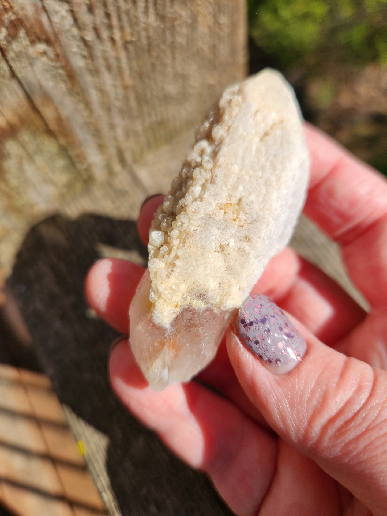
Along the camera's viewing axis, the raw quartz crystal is 9.6 centimetres out.
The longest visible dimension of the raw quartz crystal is 6.6 centimetres.
